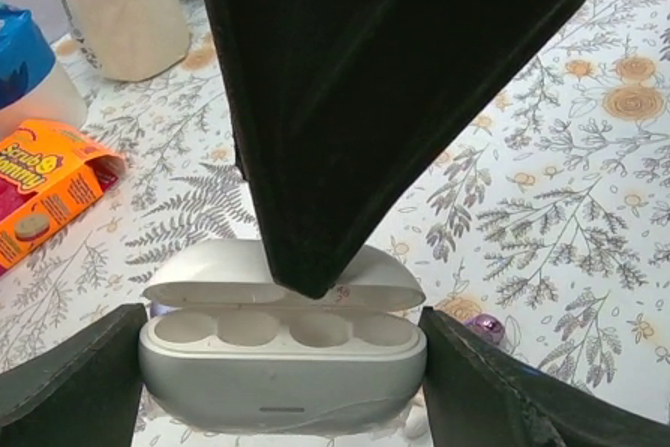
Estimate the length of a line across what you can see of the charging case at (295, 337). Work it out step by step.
Physical size ~ 6.4 cm
Edge pixels: (140, 335), (424, 339)
Size in the image = sqrt((424 - 140)**2 + (339 - 335)**2) = 284 px
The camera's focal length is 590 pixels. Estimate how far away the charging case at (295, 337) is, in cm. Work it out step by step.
Depth = focal length * physical size / size in the image = 590 * 6.4 / 284 = 13.3 cm
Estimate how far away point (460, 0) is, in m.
0.094
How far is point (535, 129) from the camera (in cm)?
43.1
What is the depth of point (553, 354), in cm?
32.1
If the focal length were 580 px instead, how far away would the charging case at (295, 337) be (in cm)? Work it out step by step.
Depth = focal length * physical size / size in the image = 580 * 6.4 / 284 = 13.1 cm
